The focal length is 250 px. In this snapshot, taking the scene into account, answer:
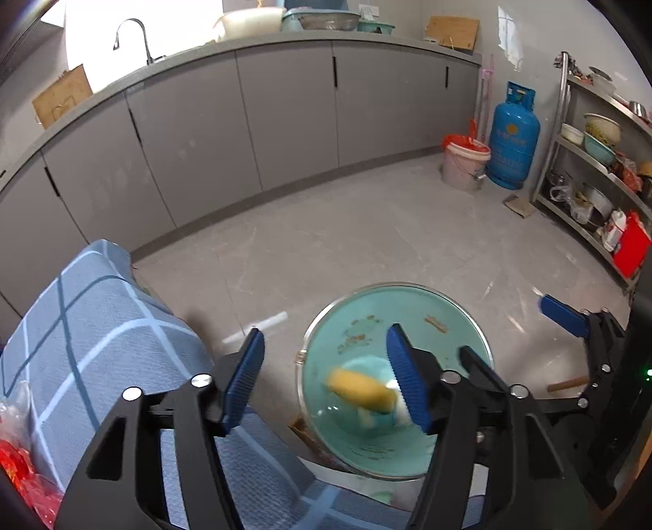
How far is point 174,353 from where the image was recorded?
175 millimetres

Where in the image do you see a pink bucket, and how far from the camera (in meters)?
[465, 162], 1.024 meters

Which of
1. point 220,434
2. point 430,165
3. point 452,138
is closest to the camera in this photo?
point 220,434

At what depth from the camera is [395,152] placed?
4.321 feet

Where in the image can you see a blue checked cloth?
(94, 326)

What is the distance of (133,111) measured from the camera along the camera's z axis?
565 mm

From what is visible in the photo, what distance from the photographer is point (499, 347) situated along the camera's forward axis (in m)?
0.60

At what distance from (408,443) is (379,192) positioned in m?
1.10

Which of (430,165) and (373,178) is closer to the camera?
(373,178)

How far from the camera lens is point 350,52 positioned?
0.80m

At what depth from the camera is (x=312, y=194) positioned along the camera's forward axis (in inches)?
46.72

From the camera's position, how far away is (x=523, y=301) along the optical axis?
0.70m

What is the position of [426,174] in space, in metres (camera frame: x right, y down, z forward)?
(0.594, -0.535, 1.295)

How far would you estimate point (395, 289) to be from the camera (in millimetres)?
288

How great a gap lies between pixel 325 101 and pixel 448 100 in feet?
3.02

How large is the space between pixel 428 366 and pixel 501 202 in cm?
143.5

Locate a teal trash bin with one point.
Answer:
(412, 314)

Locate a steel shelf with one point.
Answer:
(595, 171)

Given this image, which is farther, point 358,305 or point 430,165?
point 430,165

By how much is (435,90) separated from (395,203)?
33.03 inches

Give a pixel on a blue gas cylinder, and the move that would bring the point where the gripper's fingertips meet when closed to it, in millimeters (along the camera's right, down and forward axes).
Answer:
(513, 138), offset (1064, -757, 833)

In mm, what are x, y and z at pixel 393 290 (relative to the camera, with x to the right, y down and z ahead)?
(83, 26, 288)
